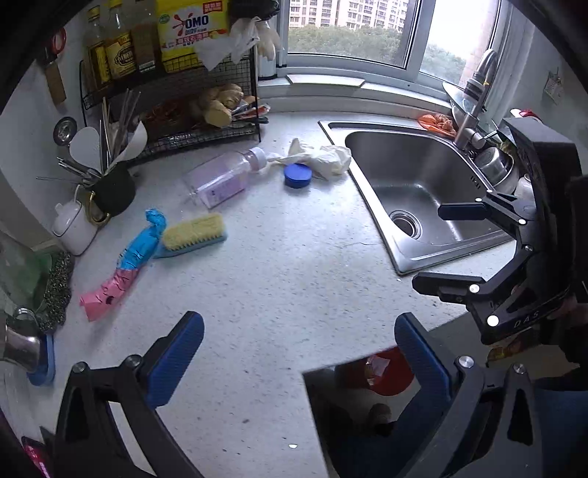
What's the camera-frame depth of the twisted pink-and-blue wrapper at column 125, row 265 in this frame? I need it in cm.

around 23.7 centimeters

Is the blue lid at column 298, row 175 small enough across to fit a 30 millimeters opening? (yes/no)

no

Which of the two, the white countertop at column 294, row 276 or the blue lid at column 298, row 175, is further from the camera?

the blue lid

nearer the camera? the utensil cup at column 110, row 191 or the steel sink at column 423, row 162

the utensil cup

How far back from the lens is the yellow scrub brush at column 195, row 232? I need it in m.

around 0.277 meters

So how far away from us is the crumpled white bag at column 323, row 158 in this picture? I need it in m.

around 0.366 meters

